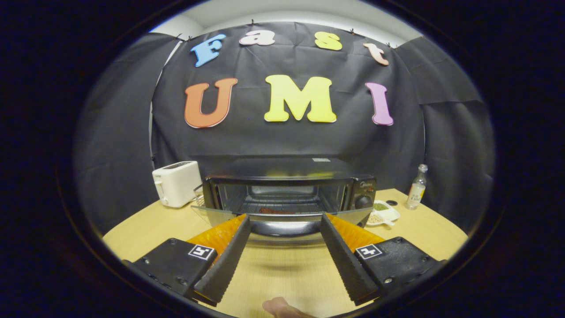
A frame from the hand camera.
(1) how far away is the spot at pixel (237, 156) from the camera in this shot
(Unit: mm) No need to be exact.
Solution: 653
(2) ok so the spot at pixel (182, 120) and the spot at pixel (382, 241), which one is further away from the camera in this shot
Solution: spot at pixel (182, 120)
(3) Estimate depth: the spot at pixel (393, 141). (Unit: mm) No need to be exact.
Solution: 643
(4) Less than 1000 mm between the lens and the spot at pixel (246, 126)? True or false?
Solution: True.
